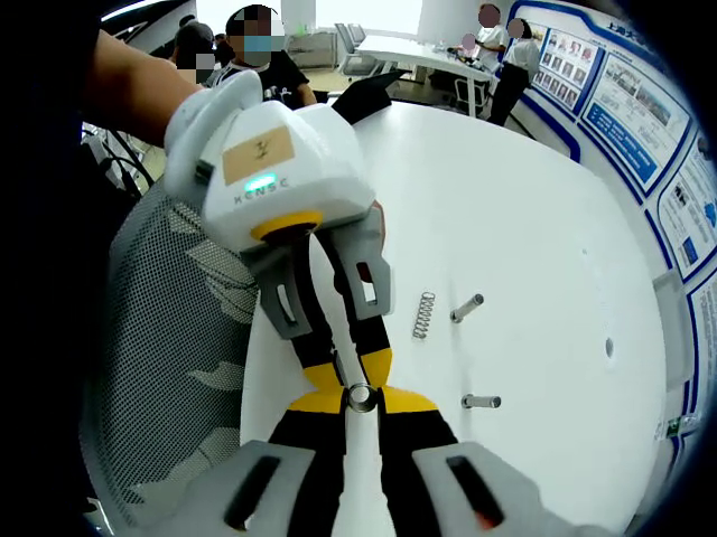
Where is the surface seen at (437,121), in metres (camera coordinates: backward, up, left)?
(-0.497, 0.404, -0.195)

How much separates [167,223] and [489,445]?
420 millimetres

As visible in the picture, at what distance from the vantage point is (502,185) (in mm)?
390

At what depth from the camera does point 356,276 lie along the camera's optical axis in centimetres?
13.3

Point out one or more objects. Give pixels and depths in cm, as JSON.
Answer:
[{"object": "pin", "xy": [466, 308], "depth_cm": 22.7}]

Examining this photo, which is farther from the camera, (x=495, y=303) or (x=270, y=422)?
(x=495, y=303)

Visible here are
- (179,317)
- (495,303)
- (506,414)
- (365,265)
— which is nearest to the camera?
(365,265)

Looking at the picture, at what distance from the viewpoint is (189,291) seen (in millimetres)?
202

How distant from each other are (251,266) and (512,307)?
306 millimetres

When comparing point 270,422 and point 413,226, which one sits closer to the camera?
point 270,422

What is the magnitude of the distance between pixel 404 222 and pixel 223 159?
0.930 feet

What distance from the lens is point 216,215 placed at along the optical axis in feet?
0.21

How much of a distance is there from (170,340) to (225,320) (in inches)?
3.23

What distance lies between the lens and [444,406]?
0.21m

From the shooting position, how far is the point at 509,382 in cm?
22.6

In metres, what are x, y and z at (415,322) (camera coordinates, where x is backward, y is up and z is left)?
(-0.257, -0.052, -0.059)

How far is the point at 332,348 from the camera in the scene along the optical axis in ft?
0.49

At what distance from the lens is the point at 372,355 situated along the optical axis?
142mm
